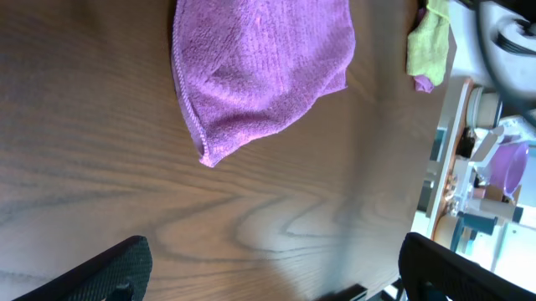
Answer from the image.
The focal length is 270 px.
finger-to-cloth near 263,51 gap ... 230 mm.
